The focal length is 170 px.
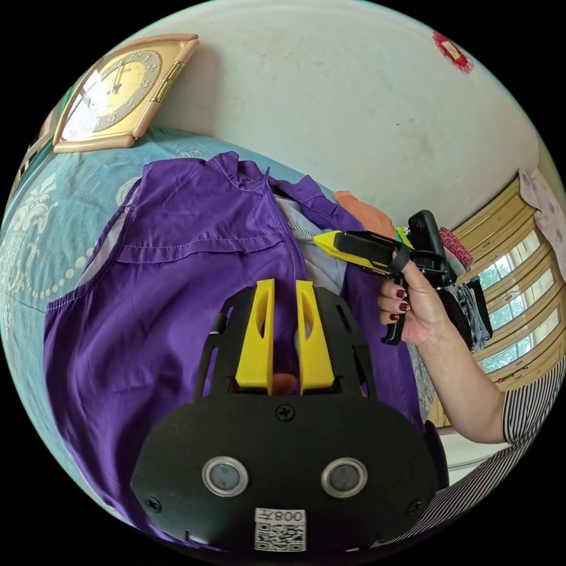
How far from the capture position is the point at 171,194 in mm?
190

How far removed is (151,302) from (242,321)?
0.11 m

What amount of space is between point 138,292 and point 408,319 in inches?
11.97

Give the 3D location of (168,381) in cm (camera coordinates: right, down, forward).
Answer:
(-10.6, 8.3, 11.3)

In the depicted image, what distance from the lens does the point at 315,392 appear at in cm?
6.2

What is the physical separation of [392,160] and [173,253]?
94.5 cm

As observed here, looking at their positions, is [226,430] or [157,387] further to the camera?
[157,387]

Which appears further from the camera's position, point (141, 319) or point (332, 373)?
point (141, 319)

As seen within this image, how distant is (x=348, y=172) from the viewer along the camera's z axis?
62.5 cm

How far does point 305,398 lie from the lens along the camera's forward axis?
51 mm

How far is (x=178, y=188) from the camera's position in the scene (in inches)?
7.80

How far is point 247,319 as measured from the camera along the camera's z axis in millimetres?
90

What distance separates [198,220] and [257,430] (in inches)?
8.96

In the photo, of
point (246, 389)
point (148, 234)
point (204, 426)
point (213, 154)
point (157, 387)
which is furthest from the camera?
point (213, 154)

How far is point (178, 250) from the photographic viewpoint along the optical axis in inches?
6.33

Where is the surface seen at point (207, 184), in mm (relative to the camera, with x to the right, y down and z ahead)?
(-130, -173, 224)

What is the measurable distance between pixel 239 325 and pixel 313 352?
42mm

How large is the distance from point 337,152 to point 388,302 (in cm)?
69.4

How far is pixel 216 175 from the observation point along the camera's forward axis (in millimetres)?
236

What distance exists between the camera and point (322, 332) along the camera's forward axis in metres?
0.08

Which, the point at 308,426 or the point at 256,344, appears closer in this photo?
the point at 308,426

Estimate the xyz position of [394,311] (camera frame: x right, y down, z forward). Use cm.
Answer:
(12.5, 2.5, 16.6)

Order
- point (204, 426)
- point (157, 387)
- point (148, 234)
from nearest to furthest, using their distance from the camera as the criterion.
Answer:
point (204, 426)
point (157, 387)
point (148, 234)
